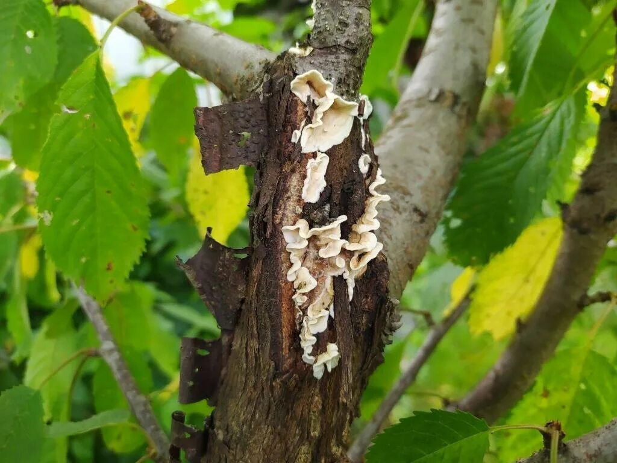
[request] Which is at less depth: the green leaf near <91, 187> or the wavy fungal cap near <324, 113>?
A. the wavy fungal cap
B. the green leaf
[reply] A
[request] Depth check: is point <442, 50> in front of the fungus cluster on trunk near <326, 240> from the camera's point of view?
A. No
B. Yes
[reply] A
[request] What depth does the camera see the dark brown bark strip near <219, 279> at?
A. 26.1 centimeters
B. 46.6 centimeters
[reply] A
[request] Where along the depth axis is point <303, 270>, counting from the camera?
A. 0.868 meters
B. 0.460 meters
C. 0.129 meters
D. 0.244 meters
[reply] D
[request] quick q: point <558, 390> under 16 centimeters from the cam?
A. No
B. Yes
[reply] A
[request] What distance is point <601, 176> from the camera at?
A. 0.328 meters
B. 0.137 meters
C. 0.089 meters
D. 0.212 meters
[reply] A
